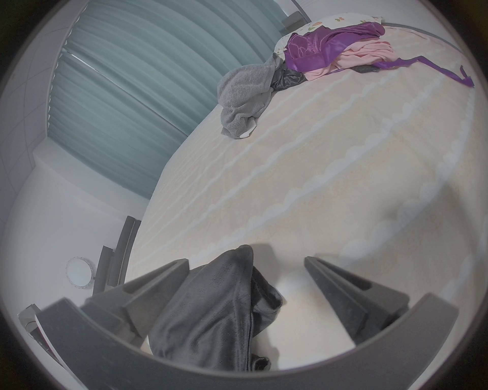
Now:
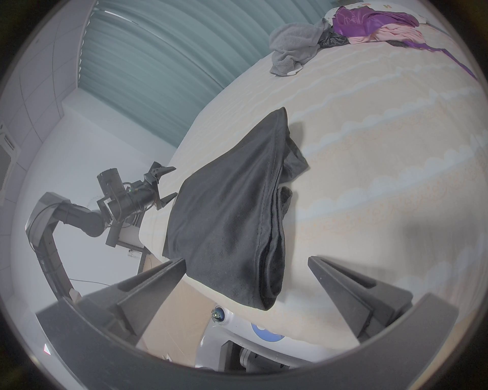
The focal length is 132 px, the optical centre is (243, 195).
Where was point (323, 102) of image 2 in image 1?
[286, 204]
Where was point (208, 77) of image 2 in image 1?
[170, 126]
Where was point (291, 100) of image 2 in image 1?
[246, 188]
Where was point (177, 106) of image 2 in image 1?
[143, 158]
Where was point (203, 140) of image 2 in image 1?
[166, 214]
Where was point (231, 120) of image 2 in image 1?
[188, 198]
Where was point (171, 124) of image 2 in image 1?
[140, 176]
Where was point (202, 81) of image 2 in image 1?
[164, 131]
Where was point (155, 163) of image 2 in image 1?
[128, 218]
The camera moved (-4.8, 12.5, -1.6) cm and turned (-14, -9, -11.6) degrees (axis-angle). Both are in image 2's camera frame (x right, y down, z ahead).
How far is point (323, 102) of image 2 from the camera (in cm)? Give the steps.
Same point in image 1: (286, 204)
Lens distortion: too large to triangulate
Depth: about 15.1 cm
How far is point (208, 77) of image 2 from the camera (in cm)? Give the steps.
Same point in image 1: (170, 126)
Lens distortion: too large to triangulate
Depth: about 120.7 cm
